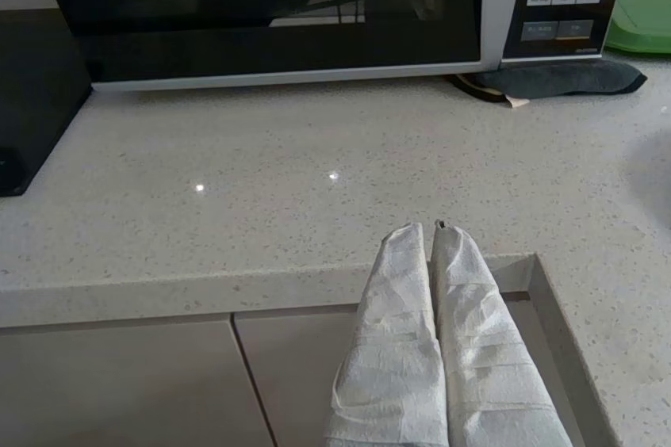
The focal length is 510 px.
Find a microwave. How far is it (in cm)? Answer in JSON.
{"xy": [167, 35], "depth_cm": 44.6}
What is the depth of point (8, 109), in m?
0.503
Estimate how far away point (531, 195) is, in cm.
39.7
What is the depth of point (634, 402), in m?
0.272
